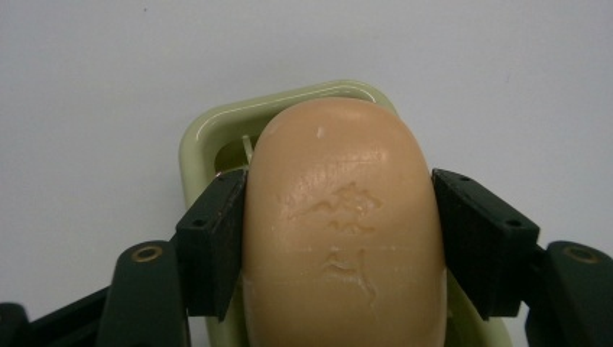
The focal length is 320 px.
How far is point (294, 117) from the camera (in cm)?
9.0
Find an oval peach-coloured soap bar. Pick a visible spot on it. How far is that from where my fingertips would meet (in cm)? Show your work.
Where the fingertips would meet: pixel (333, 194), depth ~ 11.4 cm
Oval peach-coloured soap bar: pixel (343, 262), depth ~ 7.4 cm
Forward = object depth - fingertip depth = 7.4 - 11.4 = -4.0 cm
Right of the fingertips ~ -0.1 cm
Down from the fingertips ~ 1.3 cm
Straight-line distance = sqrt(forward**2 + right**2 + down**2) = sqrt((-4.0)**2 + (-0.1)**2 + 1.3**2) = 4.2 cm
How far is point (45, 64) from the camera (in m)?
0.17
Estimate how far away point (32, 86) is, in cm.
16.0
